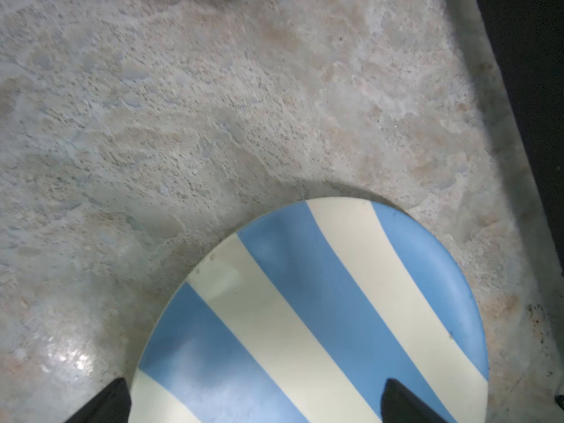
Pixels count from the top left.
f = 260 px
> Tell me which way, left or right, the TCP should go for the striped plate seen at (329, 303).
Right!
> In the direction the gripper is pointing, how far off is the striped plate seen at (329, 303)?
Roughly 4.7 centimetres ahead of the tips.
